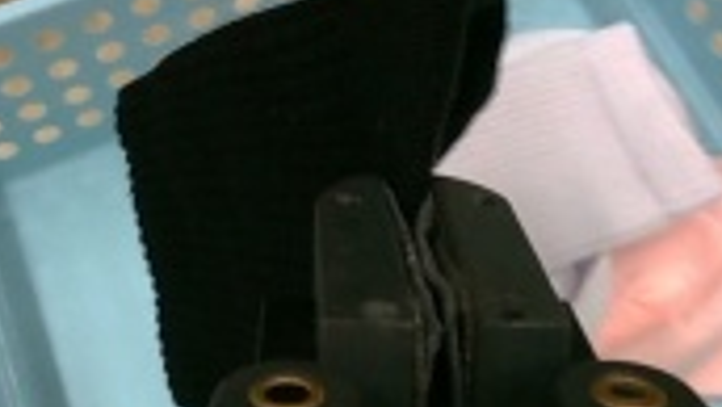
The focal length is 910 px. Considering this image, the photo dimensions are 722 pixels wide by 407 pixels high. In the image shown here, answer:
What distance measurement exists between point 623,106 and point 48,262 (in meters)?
0.20

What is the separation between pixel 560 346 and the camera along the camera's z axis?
79 mm

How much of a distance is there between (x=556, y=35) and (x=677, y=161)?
6.6 centimetres

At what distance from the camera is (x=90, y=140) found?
309 mm

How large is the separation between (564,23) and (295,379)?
292 millimetres

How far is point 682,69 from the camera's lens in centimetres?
33.3

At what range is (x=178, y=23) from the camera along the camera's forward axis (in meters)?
0.28

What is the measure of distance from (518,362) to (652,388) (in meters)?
0.01

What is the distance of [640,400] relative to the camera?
2.85 inches

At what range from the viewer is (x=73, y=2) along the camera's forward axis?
0.25 meters

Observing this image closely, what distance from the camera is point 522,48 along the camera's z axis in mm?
316

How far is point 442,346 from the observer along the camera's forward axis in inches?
3.36

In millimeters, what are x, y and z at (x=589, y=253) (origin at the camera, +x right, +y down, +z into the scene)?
(69, 15, 281)

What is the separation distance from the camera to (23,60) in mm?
259

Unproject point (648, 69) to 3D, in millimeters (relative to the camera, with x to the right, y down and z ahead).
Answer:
(93, -44, 300)

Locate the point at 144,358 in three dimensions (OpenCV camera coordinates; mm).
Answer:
(-70, 50, 292)
